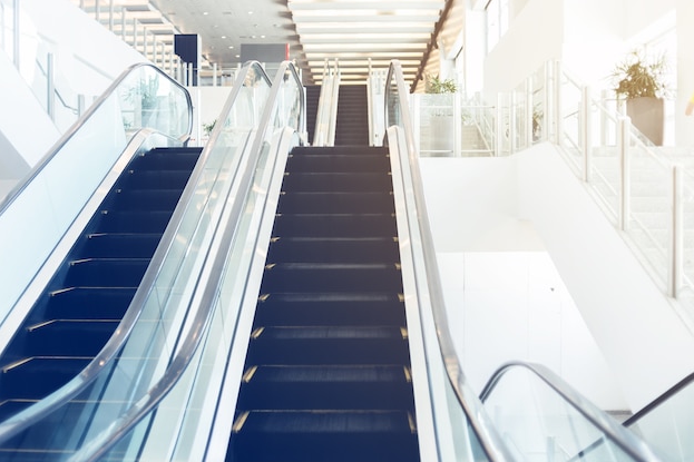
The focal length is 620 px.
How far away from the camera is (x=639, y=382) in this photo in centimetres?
415

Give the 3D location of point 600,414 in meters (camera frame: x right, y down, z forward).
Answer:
(0.95, 0.69, 2.33)

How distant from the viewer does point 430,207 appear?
7847mm

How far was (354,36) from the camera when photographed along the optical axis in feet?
66.6

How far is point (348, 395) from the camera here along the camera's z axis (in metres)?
3.69

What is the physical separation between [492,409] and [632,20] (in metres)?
7.21

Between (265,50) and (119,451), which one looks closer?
(119,451)

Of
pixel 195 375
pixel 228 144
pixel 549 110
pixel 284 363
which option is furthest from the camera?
pixel 549 110

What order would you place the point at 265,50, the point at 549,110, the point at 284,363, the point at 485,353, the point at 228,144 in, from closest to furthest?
1. the point at 284,363
2. the point at 228,144
3. the point at 549,110
4. the point at 485,353
5. the point at 265,50

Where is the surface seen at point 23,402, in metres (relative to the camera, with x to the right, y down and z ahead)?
(-1.83, 0.97, 3.54)

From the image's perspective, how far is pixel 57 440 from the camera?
2.36 meters

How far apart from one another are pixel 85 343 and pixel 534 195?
4855 millimetres

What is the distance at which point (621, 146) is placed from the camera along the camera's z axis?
4483 mm

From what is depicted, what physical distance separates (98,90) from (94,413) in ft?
33.4

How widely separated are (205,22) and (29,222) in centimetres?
1772

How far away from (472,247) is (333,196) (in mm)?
3208

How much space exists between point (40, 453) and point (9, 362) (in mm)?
1828

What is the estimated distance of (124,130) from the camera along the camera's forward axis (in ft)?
20.5

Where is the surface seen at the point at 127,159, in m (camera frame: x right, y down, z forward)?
(-2.11, -0.69, 6.00)

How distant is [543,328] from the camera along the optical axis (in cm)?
1127

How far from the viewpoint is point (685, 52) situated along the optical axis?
788cm

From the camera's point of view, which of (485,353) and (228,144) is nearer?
(228,144)

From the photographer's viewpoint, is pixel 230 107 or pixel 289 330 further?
pixel 230 107
